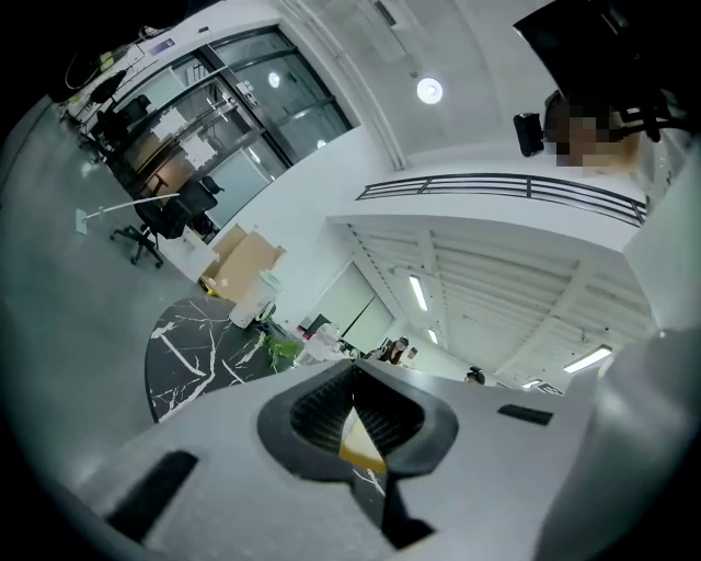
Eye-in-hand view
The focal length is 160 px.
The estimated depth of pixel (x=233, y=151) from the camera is 2.14 meters.
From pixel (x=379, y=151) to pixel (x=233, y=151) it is 3.40 meters.
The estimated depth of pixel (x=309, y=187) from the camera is 2.97 meters.
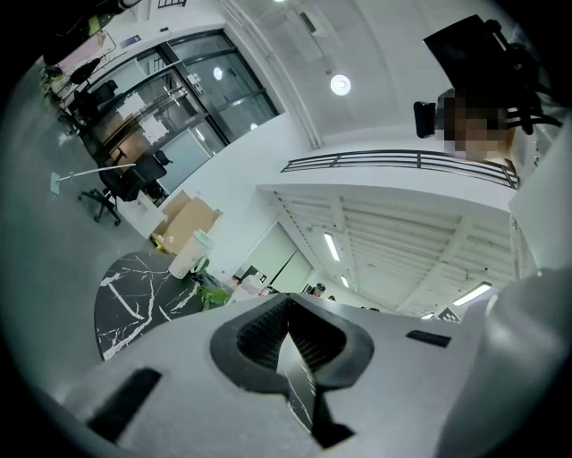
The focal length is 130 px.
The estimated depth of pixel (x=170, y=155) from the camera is 2.14 meters.
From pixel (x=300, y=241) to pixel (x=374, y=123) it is 4.42 meters.
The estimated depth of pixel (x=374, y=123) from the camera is 2.64 meters.
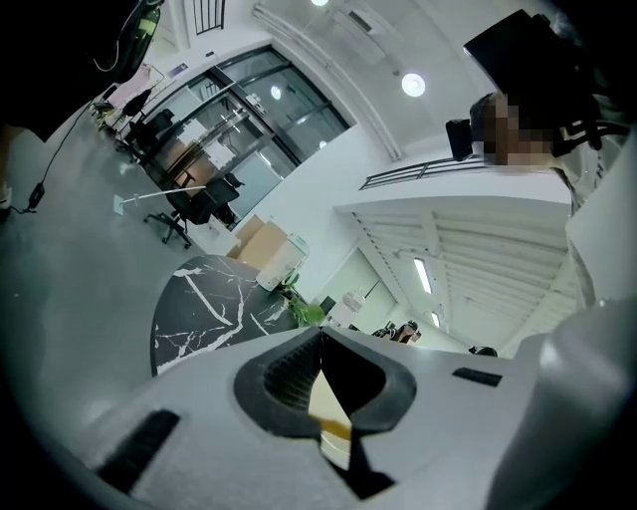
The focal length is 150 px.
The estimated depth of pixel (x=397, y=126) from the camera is 2.98 meters.
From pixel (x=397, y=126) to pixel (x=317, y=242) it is 3.82 meters.
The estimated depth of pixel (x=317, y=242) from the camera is 3.46 meters.
